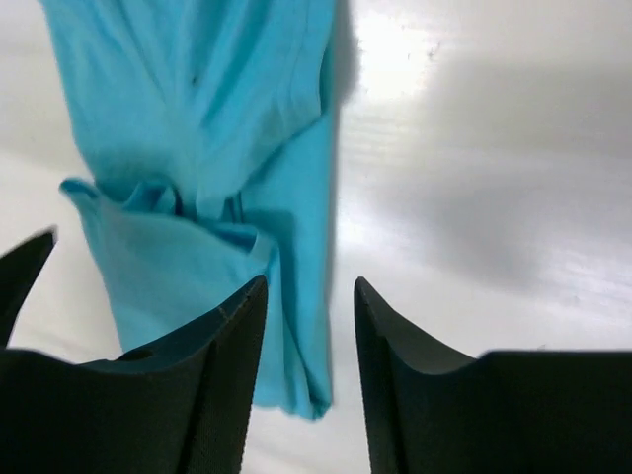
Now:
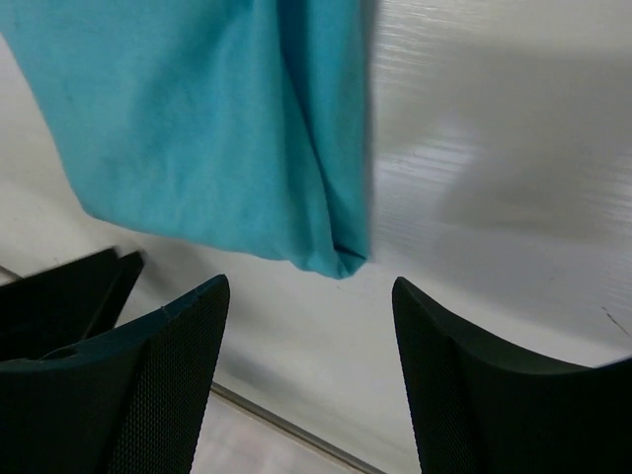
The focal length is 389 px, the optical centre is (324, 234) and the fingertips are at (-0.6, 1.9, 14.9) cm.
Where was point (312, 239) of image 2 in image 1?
[297, 396]
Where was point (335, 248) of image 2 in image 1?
[311, 401]
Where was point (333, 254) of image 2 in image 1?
[309, 405]
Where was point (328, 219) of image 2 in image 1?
[306, 384]
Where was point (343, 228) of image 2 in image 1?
[315, 388]
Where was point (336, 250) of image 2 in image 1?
[311, 402]
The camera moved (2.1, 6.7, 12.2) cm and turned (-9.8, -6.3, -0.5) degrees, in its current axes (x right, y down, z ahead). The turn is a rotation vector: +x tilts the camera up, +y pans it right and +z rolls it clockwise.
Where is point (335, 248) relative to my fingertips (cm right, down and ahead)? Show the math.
Same point in image 1: (311, 401)
Lens distortion: small
With the camera's turn undone = (311, 401) rotated by (9.8, 6.3, 0.5) degrees = (352, 327)
Disparity in y = 327 - 248 = 79 px
Pixels from centre = 327 - 234 = 93 px
Depth = (focal length * move down - pixels from centre * move ahead) / disparity = (389 * 6.7 - 93 * 12.2) / 79 = (2606.3 - 1134.6) / 79 = 1471.7 / 79 = 18.6 cm
Right of the camera = (x - centre x) * depth / focal length = (335 - 324) * 18.6 / 389 = 0.5 cm
Down from the camera = (y - centre y) * depth / focal length = (248 - 234) * 18.6 / 389 = 0.7 cm
From the fingertips = (right, down, depth) - fingertips = (0.5, 0.7, 18.6) - (-0.6, 1.9, 14.9) = (1.1, -1.2, 3.7) cm
Between the fingers? no
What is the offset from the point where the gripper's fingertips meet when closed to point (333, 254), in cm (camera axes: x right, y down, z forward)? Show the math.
Same point in image 1: (309, 405)
Lens distortion: small
With the camera's turn undone = (309, 405) rotated by (9.8, 6.3, 0.5) degrees = (350, 331)
Disparity in y = 331 - 254 = 77 px
Pixels from centre = 331 - 234 = 97 px
Depth = (focal length * move down - pixels from centre * move ahead) / disparity = (389 * 6.7 - 97 * 12.2) / 77 = (2606.3 - 1183.4) / 77 = 1422.9 / 77 = 18.5 cm
Right of the camera = (x - centre x) * depth / focal length = (333 - 324) * 18.5 / 389 = 0.4 cm
Down from the camera = (y - centre y) * depth / focal length = (254 - 234) * 18.5 / 389 = 1.0 cm
From the fingertips = (right, down, depth) - fingertips = (0.4, 1.0, 18.5) - (-0.6, 1.9, 14.9) = (1.0, -0.9, 3.6) cm
Between the fingers? no
